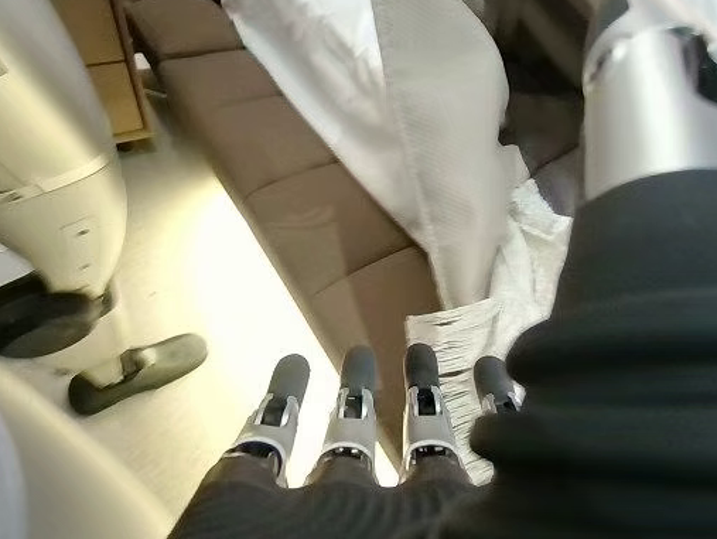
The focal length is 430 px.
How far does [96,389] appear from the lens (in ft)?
2.005

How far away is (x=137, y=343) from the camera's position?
0.671 metres

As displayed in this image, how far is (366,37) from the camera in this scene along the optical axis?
611 millimetres

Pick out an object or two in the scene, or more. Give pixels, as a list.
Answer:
- wooden nightstand [84, 33]
- fringed hem [471, 316]

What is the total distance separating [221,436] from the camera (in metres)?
0.601
